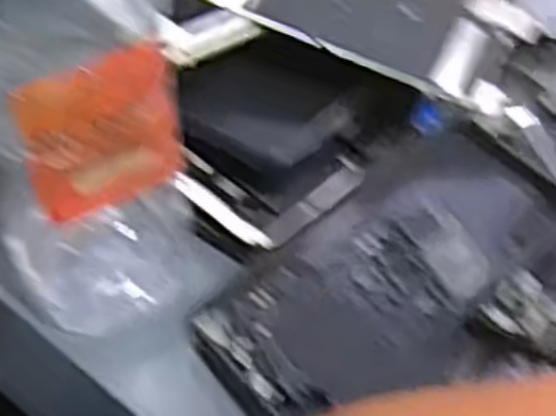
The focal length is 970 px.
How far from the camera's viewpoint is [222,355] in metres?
0.36

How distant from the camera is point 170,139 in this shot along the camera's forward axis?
0.32m

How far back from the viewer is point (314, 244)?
37.9 cm

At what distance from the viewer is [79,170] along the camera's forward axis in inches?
11.85

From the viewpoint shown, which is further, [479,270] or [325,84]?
[325,84]

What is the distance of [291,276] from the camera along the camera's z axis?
14.57 inches

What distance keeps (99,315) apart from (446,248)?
0.13m

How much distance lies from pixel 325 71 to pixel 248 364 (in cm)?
13.0

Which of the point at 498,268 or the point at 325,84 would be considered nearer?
the point at 498,268

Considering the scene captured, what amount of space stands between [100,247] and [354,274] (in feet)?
0.33

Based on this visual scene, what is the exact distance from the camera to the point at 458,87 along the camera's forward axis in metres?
0.39

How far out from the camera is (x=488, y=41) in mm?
409

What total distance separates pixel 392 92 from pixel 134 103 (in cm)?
14.0

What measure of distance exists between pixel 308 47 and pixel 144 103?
118mm

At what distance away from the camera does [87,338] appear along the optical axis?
1.217ft

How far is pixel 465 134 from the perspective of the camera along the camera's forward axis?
397 mm

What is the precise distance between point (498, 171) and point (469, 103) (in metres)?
0.03

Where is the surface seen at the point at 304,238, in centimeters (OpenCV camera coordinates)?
(1.1, 1.2, 38.3)

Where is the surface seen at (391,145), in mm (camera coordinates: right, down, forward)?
(48, -26, 406)

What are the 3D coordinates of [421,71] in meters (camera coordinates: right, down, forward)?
(0.059, -0.056, 0.393)
